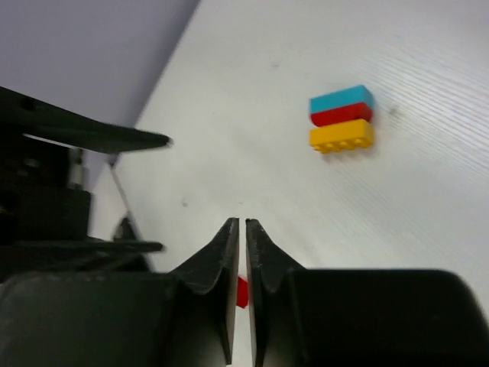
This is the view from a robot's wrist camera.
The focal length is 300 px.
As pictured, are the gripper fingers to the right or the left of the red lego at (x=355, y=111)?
left
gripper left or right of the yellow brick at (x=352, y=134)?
left
